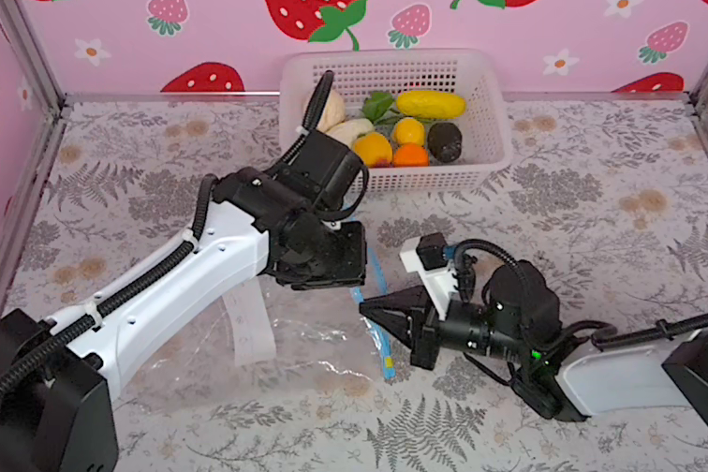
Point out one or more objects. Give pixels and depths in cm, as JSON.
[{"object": "yellow toy lemon", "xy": [408, 132], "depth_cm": 113.6}, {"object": "yellow toy banana", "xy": [422, 104], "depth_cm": 116.8}, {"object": "orange toy tangerine", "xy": [408, 154], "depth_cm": 110.8}]
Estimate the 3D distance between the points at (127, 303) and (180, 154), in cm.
69.3
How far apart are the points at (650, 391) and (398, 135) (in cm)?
62.6
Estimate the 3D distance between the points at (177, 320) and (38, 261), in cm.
60.0
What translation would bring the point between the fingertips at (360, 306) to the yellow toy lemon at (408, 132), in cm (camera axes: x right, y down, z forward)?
8.8, -22.5, 30.7
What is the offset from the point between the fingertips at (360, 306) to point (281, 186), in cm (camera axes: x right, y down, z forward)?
-7.6, -15.3, -21.9
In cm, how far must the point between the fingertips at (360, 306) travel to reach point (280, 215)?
28.8
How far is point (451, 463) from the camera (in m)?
0.85
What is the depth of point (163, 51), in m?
1.20
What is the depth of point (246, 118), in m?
1.22
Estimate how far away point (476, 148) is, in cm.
111.9
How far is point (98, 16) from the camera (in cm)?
113.0
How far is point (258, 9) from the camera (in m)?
1.13
